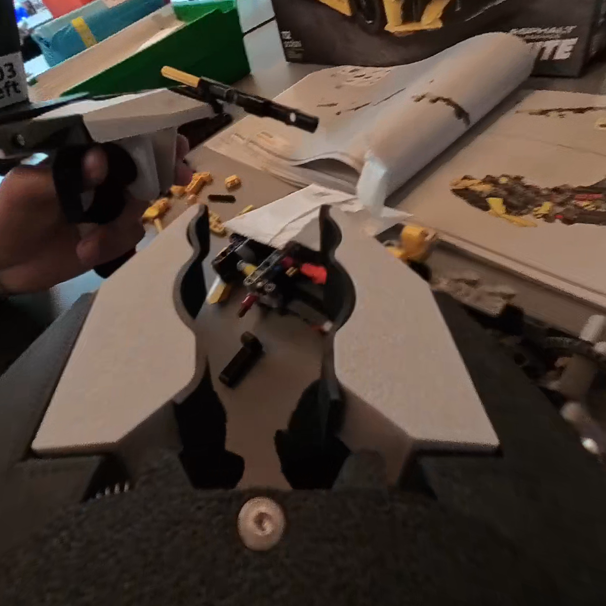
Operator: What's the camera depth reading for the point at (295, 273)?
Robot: 253 mm.
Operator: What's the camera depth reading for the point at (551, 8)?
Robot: 308 mm.
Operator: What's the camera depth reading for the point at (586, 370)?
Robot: 176 mm.
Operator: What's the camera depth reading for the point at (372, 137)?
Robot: 286 mm.
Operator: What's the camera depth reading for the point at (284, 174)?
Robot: 361 mm.
